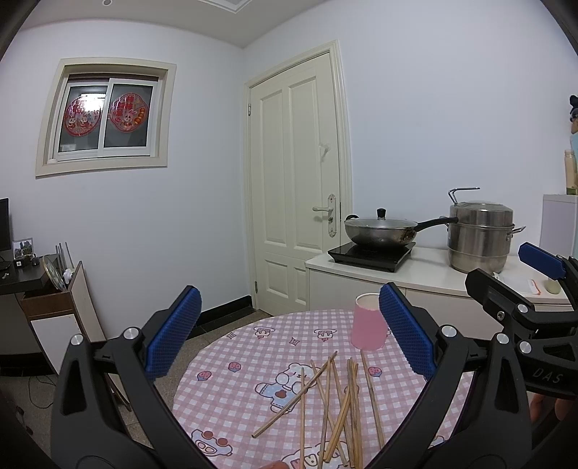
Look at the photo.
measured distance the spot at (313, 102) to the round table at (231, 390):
1.49 metres.
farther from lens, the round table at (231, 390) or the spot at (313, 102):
The spot at (313, 102).
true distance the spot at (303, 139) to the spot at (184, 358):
1.66 metres.
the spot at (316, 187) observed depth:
1.36 metres.
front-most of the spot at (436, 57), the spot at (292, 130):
The spot at (436, 57).
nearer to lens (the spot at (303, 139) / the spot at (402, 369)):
The spot at (402, 369).
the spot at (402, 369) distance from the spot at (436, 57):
1.34 metres.
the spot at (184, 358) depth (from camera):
1.16 metres.
